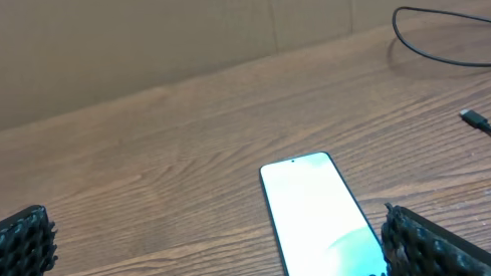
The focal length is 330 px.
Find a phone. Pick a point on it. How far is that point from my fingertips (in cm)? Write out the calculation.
Where the fingertips would meet: pixel (205, 224), depth ≈ 9.5 cm
Phone: pixel (326, 239), depth ≈ 25.9 cm
Forward = object depth − fingertip depth = 25.9 − 9.5 = 16.4 cm
Right of the fingertips ≈ 9.5 cm
Down from the fingertips ≈ 7.0 cm
Straight-line distance = √(forward² + right² + down²) = √(16.4² + 9.5² + 7.0²) = 20.2 cm
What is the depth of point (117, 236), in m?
0.33
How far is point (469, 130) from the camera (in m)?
0.33
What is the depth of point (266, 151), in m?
0.39
